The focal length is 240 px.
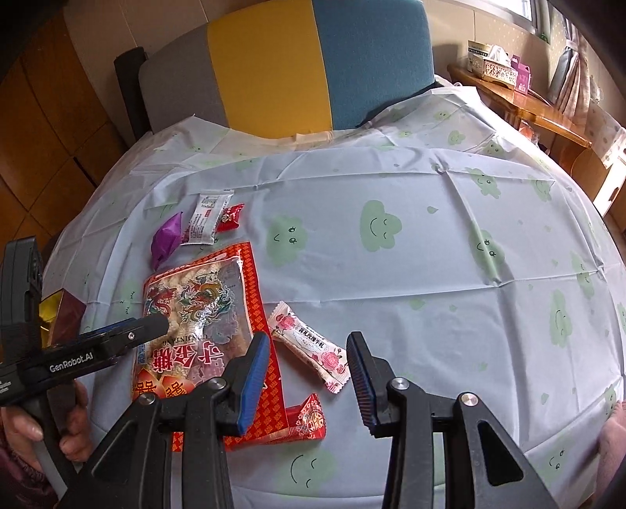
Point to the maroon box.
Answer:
(67,317)

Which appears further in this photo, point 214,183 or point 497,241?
point 214,183

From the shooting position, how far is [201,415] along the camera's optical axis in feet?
0.202

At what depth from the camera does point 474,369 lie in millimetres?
152

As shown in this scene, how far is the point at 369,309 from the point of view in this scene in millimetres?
198

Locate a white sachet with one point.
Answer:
[205,219]

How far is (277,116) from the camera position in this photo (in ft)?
2.314

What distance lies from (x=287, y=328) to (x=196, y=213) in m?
0.195

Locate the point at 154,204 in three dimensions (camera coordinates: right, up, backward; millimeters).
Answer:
(-255, 115, -332)

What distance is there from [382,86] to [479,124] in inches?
14.88

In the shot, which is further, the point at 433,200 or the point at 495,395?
the point at 433,200

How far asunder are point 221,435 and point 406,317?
0.170 m

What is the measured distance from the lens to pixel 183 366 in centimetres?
16.0

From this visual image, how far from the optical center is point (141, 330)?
146mm

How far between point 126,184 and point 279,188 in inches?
17.14

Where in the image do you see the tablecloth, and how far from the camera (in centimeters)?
(450, 282), 19.5 centimeters

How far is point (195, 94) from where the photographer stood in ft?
2.094

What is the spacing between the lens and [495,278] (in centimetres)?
18.6

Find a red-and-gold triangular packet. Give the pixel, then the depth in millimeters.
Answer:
(303,425), 143 millimeters

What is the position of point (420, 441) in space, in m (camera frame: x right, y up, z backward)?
(0.030, -0.045, -0.048)

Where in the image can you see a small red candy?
(231, 217)

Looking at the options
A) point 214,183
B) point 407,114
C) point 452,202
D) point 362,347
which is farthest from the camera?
point 407,114

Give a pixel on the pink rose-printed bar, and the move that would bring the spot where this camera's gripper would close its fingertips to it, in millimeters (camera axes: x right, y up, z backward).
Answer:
(311,347), offset (2, -19, -47)
